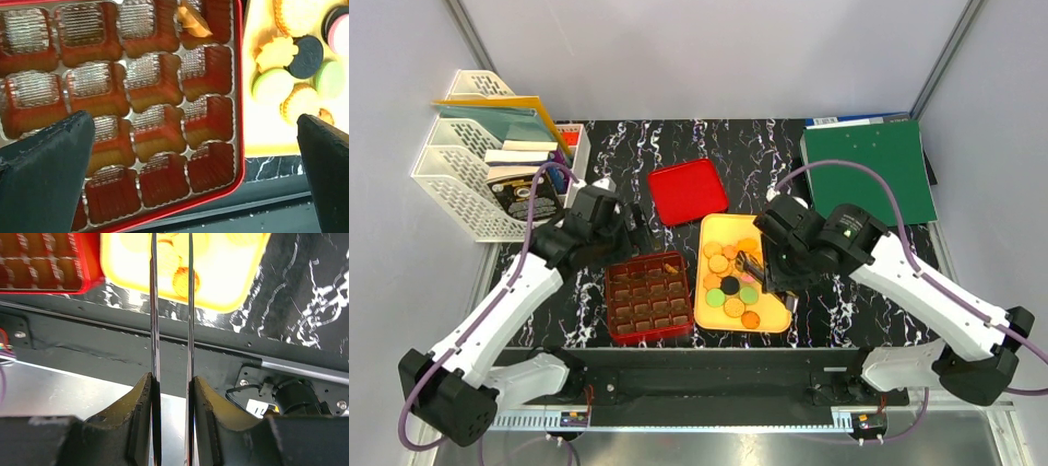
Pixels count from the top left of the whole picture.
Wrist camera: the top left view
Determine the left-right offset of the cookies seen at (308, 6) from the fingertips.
Right: 10.2 cm.

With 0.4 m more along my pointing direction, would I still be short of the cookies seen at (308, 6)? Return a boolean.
False

